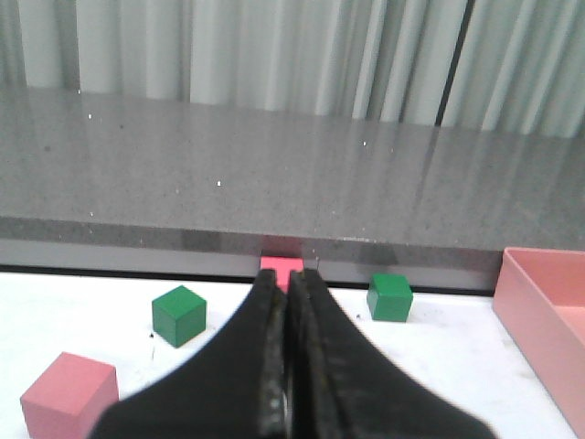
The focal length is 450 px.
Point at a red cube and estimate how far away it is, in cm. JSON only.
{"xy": [64, 402], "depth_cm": 40.3}
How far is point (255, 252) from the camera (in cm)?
64.4
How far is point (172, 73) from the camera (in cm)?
117.5
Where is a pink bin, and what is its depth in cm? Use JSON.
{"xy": [539, 299], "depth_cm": 56.1}
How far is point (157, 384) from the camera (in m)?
0.065
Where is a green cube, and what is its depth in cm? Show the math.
Pixel: (179, 311)
Endpoints: (154, 329), (205, 302)
Size in pixels = sqrt((205 - 154)**2 + (329 - 302)**2) = 58 px
Actual size ~ 7.4 cm
Distance from the camera = focal length * actual size / size in pixels = 450 * 7.4 / 58 = 57.4 cm
